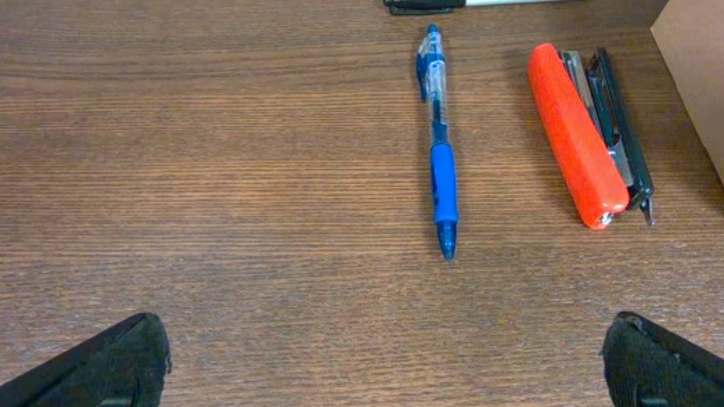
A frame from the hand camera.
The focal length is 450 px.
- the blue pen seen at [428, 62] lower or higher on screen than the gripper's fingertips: Higher.
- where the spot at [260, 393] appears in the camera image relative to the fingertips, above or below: Below.
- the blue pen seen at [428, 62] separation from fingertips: 7.3 inches.
